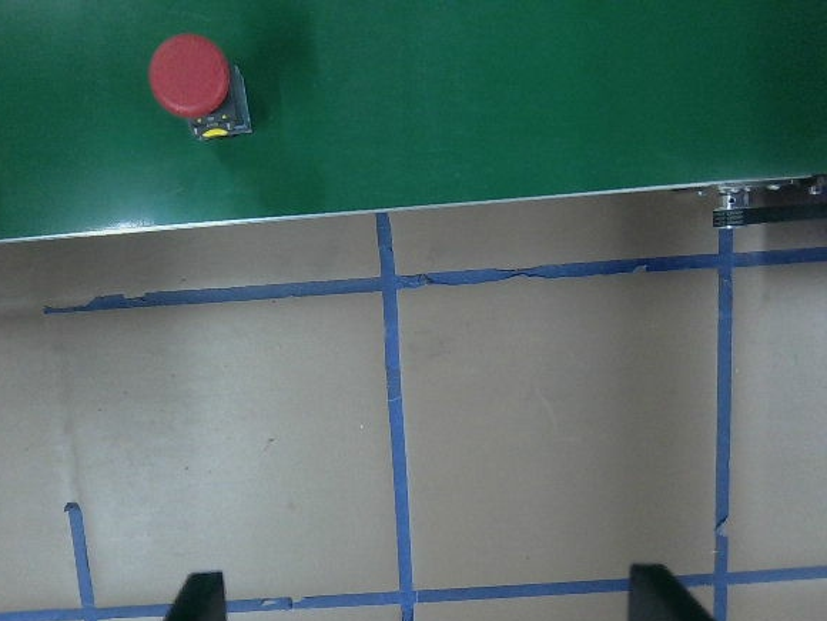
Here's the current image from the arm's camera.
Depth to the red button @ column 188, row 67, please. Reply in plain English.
Depth: 32.9 centimetres.

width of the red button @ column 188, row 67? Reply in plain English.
Roughly 3.9 centimetres.

